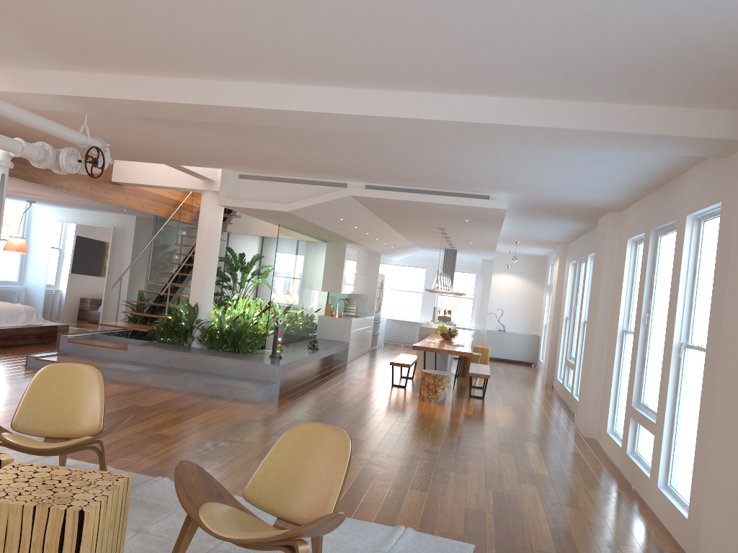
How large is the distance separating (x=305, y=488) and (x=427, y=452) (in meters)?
2.96

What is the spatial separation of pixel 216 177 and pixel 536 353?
9777mm

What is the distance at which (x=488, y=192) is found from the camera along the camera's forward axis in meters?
7.24

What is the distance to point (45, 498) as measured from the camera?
255cm

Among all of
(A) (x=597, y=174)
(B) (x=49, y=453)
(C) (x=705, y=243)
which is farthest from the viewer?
(A) (x=597, y=174)

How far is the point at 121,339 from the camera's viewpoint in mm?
9054

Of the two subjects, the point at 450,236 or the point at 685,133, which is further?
the point at 450,236

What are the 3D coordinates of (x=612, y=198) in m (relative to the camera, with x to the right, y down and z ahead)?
(2.55, -0.82, 6.71)

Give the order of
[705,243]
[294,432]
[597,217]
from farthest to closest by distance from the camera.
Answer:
[597,217], [705,243], [294,432]

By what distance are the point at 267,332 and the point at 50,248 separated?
245 inches

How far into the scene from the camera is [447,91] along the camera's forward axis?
408 cm

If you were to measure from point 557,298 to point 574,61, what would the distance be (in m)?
9.42

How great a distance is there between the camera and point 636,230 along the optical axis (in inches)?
263

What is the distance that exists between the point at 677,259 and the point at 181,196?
8597mm

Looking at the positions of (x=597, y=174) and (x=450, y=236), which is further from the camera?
(x=450, y=236)

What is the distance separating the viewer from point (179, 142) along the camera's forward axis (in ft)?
20.8

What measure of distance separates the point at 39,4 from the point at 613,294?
635 cm

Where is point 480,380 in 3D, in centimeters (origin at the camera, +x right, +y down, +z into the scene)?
(204, 191, 1171)

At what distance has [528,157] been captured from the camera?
5262 millimetres

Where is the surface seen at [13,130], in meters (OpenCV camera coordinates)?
(-3.76, -1.54, 6.75)

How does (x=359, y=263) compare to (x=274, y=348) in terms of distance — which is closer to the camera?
(x=274, y=348)

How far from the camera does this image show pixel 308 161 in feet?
21.6

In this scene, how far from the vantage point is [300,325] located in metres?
11.3
